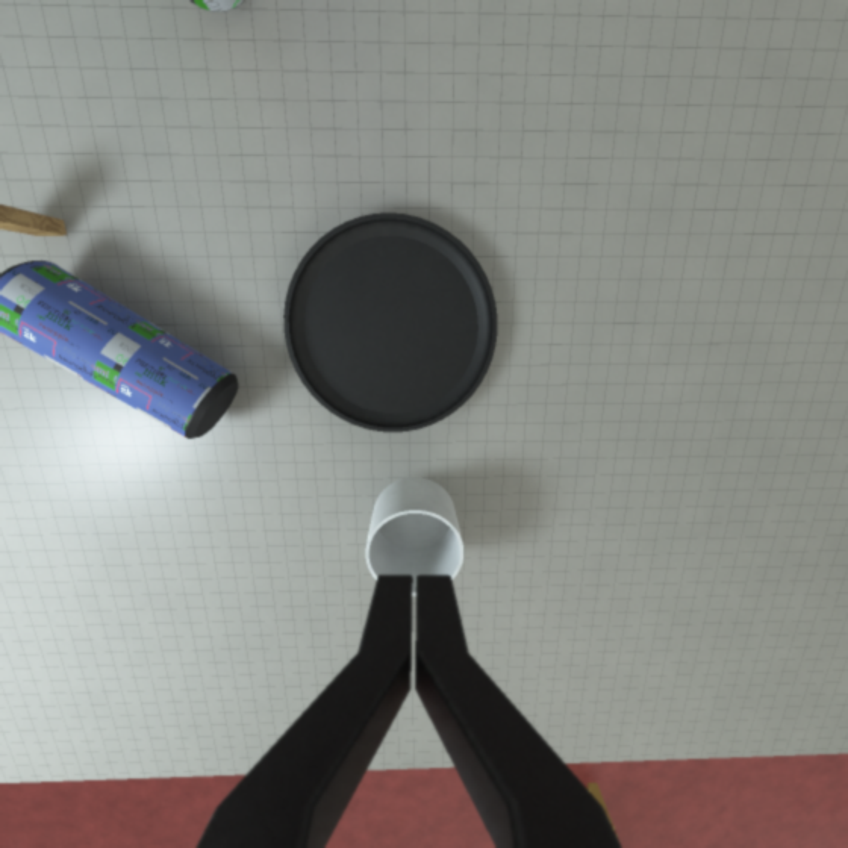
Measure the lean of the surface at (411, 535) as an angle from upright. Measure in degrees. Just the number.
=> 90
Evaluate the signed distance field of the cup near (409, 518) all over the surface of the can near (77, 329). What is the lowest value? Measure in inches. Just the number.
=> 5.2
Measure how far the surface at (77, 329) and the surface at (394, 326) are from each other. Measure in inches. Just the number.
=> 7.5
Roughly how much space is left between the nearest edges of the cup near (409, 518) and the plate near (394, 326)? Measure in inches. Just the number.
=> 1.7
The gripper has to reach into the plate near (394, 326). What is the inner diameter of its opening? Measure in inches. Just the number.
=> 5.6
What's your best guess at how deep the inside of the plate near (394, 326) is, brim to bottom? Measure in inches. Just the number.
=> 0.4
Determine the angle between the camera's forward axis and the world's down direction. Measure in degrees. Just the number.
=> 16
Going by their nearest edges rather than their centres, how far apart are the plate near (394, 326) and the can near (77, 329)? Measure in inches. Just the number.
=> 1.5
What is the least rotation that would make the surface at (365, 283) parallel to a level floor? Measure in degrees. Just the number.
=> 0
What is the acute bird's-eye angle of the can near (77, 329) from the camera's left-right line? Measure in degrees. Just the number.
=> 34
